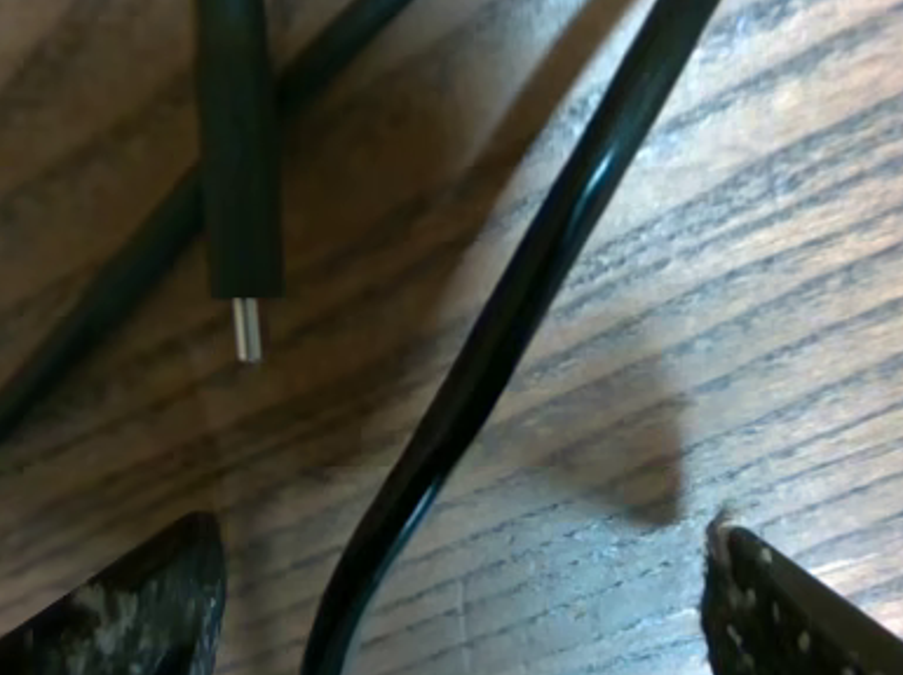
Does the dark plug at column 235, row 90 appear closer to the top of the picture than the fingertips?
Yes.
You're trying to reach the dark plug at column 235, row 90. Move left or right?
With the gripper as reference, the dark plug at column 235, row 90 sits to the left.
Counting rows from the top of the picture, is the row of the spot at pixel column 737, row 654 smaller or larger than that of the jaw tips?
The row number is larger for the spot at pixel column 737, row 654.
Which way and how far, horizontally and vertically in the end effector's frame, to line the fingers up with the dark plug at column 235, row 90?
To center the dark plug at column 235, row 90 on the tool axis, the gripper moves 0.023 meters left and 0.057 meters up.
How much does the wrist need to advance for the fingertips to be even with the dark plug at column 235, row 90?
The dark plug at column 235, row 90 lies ahead of the gripper tips, along the gripper axis, by 0.007 meters.
